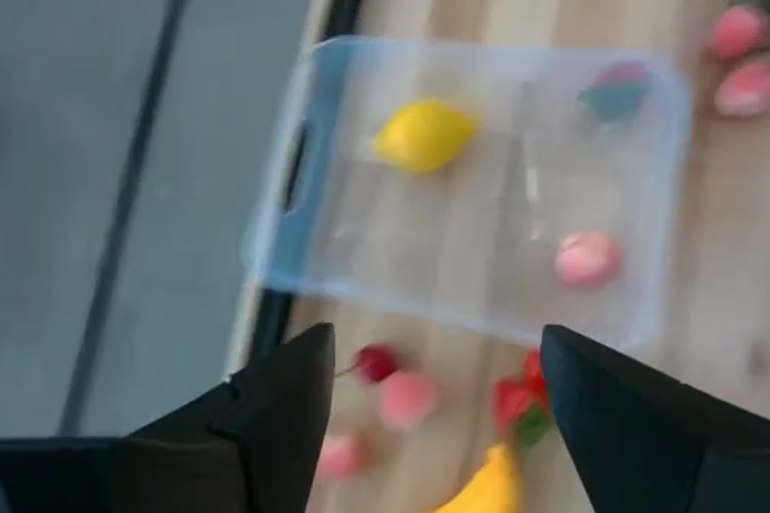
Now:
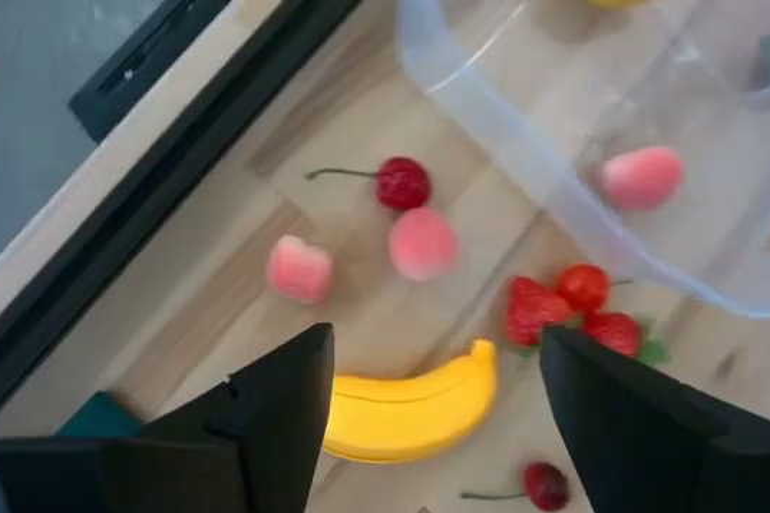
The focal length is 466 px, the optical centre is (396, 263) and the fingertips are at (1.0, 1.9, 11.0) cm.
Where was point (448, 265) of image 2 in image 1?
[435, 402]
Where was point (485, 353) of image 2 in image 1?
[498, 455]
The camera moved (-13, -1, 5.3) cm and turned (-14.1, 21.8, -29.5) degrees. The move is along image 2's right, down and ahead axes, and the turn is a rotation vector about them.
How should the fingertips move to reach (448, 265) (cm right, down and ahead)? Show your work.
In image 1: (435, 402)
Lens distortion: small
Without the rotation = (435, 402) rotated by (14.1, -21.8, 29.5) degrees = (215, 247)
Parallax in x = 215 − 448 = -233 px
Pixels from centre = 215 − 396 = -181 px
Depth = (focal length × move right − pixels from centre × move ahead) ÷ parallax = (466 × (-13) − (-181) × 5.3) ÷ (-233) = (-6058 − (-959.3)) ÷ (-233) = -5098.7 ÷ (-233) = 21.9 cm
Right of the camera = (x − centre x) × depth ÷ focal length = (448 − 396) × 21.9 ÷ 466 = 2.4 cm
Down from the camera = (y − centre y) × depth ÷ focal length = (265 − 263) × 21.9 ÷ 466 = 0.1 cm
From the fingertips = (right, down, depth) − fingertips = (2.4, 0.1, 21.9) − (1.0, 1.9, 11.0) = (1.4, -1.8, 10.9) cm
Between the fingers? no
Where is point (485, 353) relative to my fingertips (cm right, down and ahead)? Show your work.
In image 1: (498, 455)
Lens distortion: small
Without the rotation = (498, 455) rotated by (14.1, -21.8, 29.5) degrees = (249, 317)
Parallax in x = 249 − 485 = -236 px
Pixels from centre = 249 − 396 = -147 px
Depth = (focal length × move right − pixels from centre × move ahead) ÷ parallax = (466 × (-13) − (-147) × 5.3) ÷ (-236) = (-6058 − (-779.1)) ÷ (-236) = -5278.9 ÷ (-236) = 22.4 cm
Right of the camera = (x − centre x) × depth ÷ focal length = (485 − 396) × 22.4 ÷ 466 = 4.3 cm
Down from the camera = (y − centre y) × depth ÷ focal length = (353 − 263) × 22.4 ÷ 466 = 4.3 cm
From the fingertips = (right, down, depth) − fingertips = (4.3, 4.3, 22.4) − (1.0, 1.9, 11.0) = (3.3, 2.4, 11.4) cm
Between the fingers? no
